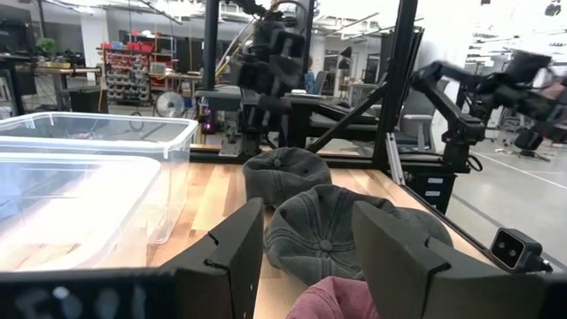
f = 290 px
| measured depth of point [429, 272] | 6.1 cm. |
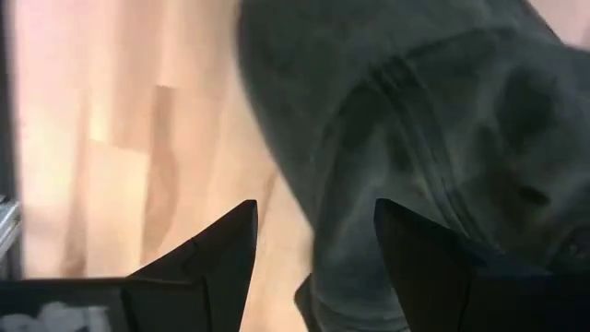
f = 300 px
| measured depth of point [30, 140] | 20.2 cm. |
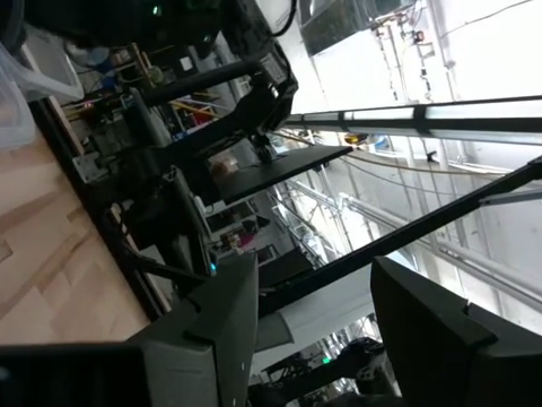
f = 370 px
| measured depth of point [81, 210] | 68.9 cm. |
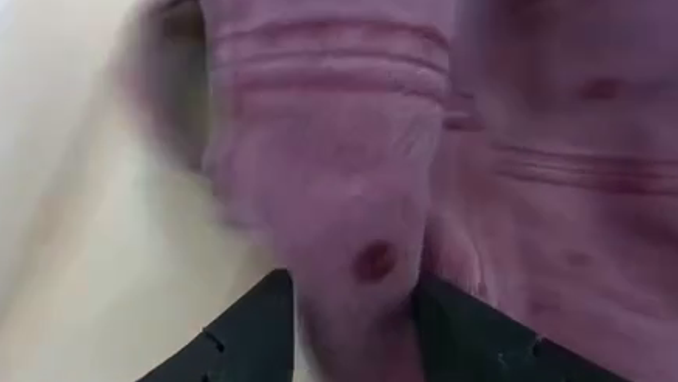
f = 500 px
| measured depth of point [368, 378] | 11.2 cm. |
